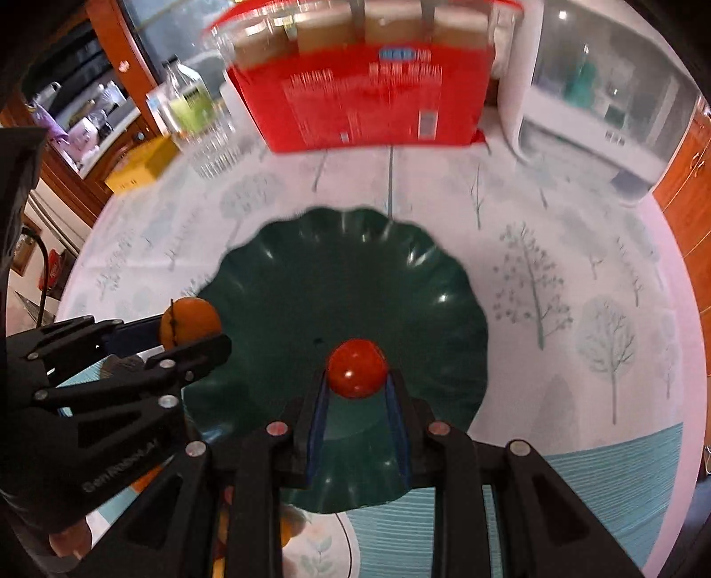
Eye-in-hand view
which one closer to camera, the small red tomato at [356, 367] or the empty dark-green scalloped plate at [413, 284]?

small red tomato

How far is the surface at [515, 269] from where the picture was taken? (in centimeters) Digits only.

21.8

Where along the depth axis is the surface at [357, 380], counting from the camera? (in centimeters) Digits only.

10.9

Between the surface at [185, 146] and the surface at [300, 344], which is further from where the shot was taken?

surface at [185, 146]

